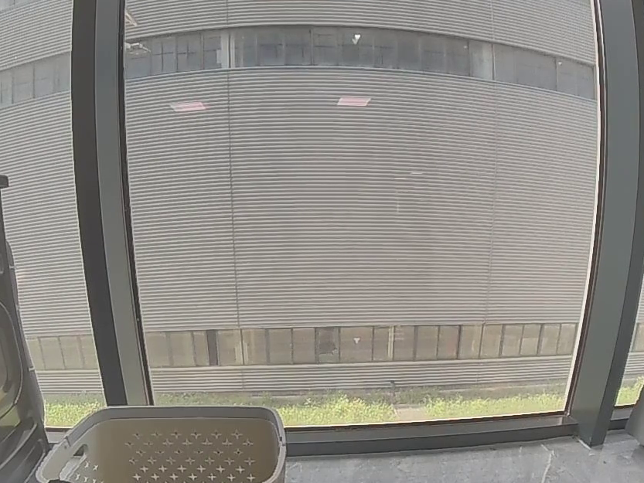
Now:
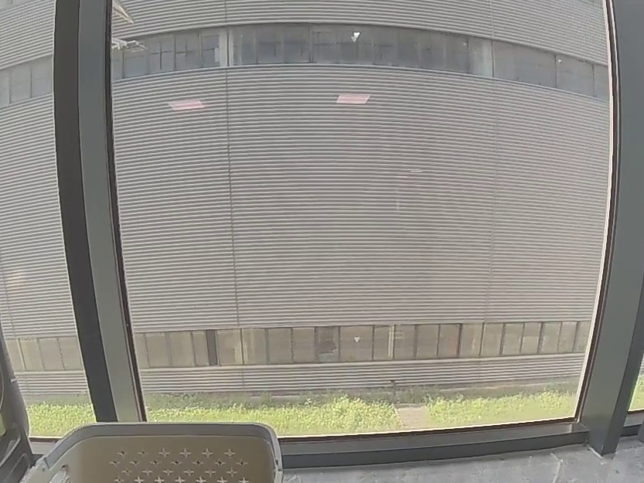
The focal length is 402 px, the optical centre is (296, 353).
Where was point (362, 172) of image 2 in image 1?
[361, 175]
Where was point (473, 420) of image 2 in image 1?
[466, 412]
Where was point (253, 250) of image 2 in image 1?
[257, 248]
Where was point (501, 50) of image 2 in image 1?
[500, 53]
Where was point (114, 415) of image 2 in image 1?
[127, 404]
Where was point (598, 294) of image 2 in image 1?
[587, 292]
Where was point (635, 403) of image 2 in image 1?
[622, 399]
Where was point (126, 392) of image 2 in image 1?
[137, 386]
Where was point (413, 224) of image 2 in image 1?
[408, 224]
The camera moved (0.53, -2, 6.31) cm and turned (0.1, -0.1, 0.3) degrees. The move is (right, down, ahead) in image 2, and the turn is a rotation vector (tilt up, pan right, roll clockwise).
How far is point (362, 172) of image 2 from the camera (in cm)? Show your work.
Same point in image 1: (361, 175)
Lens distortion: too large to triangulate
Depth ~ 94.9 cm
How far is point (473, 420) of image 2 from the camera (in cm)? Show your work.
Same point in image 1: (466, 412)
Lens distortion: too large to triangulate
Depth ~ 120.7 cm
